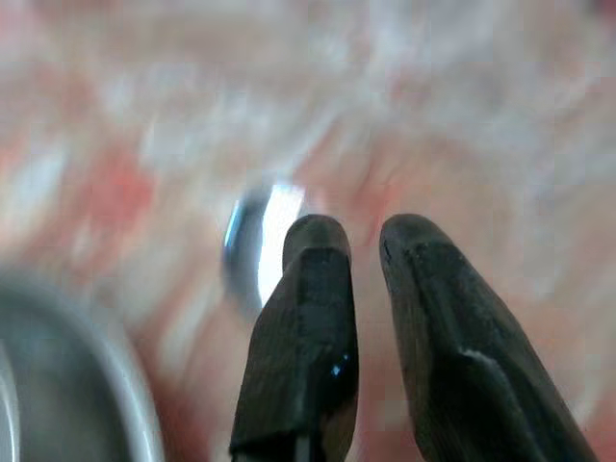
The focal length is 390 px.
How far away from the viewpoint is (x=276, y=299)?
0.068m

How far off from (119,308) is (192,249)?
3.6 cm

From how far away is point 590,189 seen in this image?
18.2 cm

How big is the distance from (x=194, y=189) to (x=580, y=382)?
176mm

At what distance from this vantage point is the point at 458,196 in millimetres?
179

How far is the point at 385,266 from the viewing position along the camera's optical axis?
90 millimetres

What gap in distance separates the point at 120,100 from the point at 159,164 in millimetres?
66

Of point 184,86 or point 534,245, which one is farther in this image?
point 184,86

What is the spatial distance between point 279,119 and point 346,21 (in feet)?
0.401

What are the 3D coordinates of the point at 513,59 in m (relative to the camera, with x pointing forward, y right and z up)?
(0.248, 0.134, 0.110)

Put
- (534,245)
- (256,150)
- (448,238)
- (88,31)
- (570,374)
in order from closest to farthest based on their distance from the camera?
(448,238) < (570,374) < (534,245) < (256,150) < (88,31)

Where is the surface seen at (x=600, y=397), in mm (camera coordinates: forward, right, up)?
(131, 100, -57)

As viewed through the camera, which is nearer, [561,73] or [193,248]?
[193,248]

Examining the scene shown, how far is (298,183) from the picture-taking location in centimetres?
18.8

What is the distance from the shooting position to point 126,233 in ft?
0.573

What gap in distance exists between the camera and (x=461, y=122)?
211 millimetres

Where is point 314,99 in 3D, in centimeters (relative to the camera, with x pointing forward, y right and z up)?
(23.0, 0.4, 7.7)

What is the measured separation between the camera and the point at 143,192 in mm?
188

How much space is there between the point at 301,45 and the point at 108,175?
15.7cm

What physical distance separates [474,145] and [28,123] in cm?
25.0

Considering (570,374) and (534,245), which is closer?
(570,374)

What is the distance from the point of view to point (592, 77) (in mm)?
234

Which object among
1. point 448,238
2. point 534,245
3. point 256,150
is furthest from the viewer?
point 256,150
